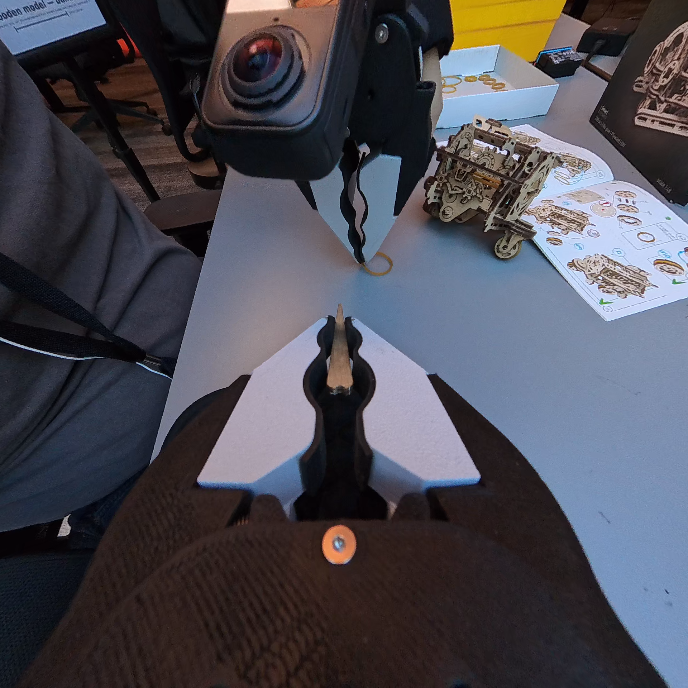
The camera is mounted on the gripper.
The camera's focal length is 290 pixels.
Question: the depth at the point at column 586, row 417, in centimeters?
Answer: 18.3 cm

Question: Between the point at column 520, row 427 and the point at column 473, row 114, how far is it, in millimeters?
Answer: 424 mm

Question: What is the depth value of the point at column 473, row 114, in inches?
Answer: 15.4 in

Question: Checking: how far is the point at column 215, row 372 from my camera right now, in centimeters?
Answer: 21.6 cm

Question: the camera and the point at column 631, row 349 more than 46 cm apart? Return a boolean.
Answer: false

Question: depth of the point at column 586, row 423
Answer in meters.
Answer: 0.181 m

